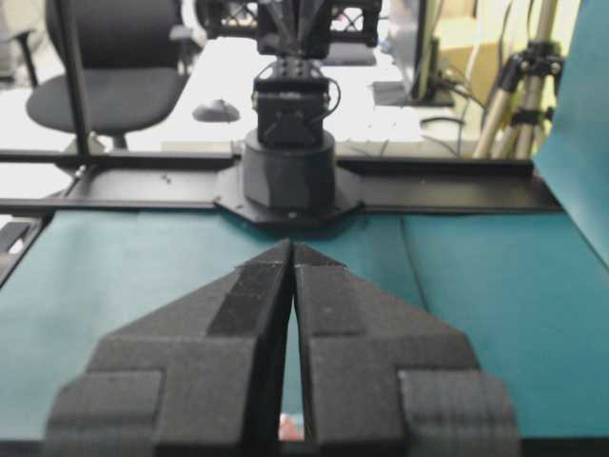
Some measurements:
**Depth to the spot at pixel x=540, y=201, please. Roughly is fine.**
30 inches

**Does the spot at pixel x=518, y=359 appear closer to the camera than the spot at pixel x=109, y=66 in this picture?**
Yes

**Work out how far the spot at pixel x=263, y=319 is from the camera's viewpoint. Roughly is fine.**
4 inches

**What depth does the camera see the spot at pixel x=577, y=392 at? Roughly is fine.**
19 inches

